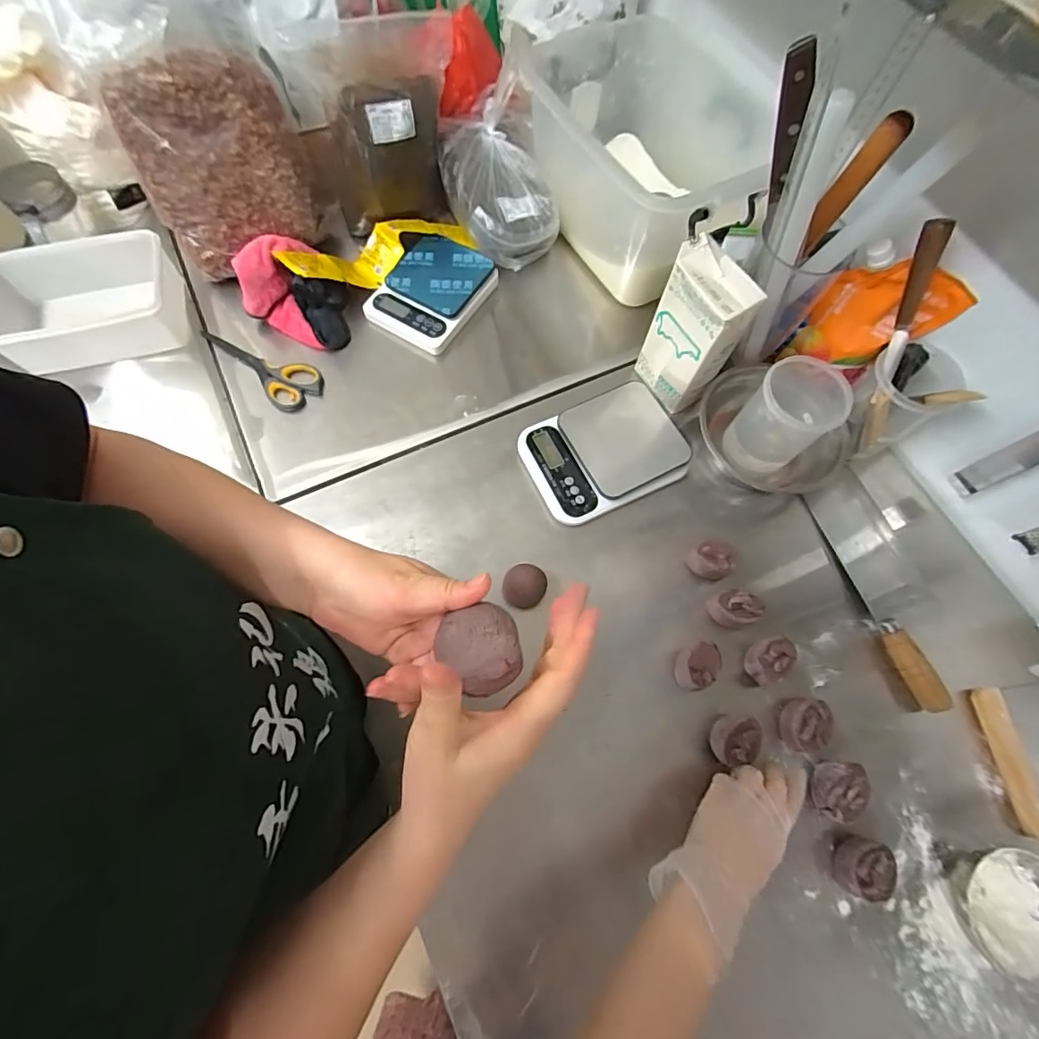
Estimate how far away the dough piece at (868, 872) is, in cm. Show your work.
Endpoints: (864, 837), (865, 900)
Actual size ~ 6.3 cm
Size in the image = sqrt((865 - 864)**2 + (900 - 837)**2) = 63 px
Focal length ~ 500 px
Distance from the camera = focal length * actual size / size in the image = 500 * 6.3 / 63 = 50.0 cm
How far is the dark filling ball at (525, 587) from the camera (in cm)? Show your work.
Endpoints: (525, 563), (525, 610)
Actual size ~ 5.7 cm
Size in the image = 610 - 563 = 47 px
Distance from the camera = focal length * actual size / size in the image = 500 * 5.7 / 47 = 60.6 cm
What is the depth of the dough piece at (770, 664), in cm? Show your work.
Endpoints: (743, 660), (797, 660)
Actual size ~ 6.2 cm
Size in the image = 797 - 743 = 54 px
Distance from the camera = focal length * actual size / size in the image = 500 * 6.2 / 54 = 57.4 cm
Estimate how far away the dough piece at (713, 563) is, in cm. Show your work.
Endpoints: (685, 561), (734, 561)
Actual size ~ 6.0 cm
Size in the image = 734 - 685 = 49 px
Distance from the camera = focal length * actual size / size in the image = 500 * 6.0 / 49 = 61.2 cm
